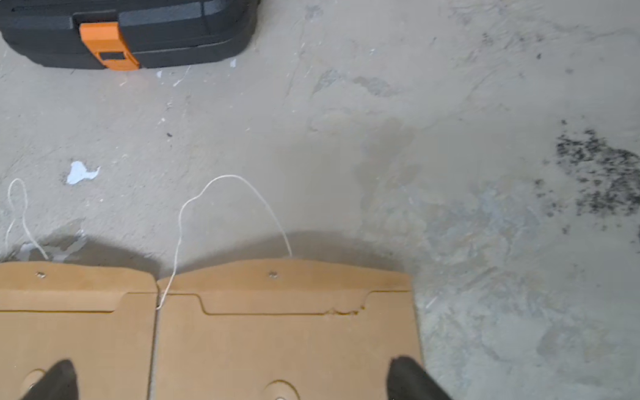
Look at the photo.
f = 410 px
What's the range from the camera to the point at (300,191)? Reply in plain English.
Approximately 318 millimetres.
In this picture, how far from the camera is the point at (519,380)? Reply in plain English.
It's about 275 millimetres away.
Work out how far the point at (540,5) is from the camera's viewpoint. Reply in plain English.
That's 368 millimetres.
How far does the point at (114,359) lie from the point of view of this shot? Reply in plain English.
Approximately 280 millimetres.
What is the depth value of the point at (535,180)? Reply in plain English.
Depth: 316 millimetres.
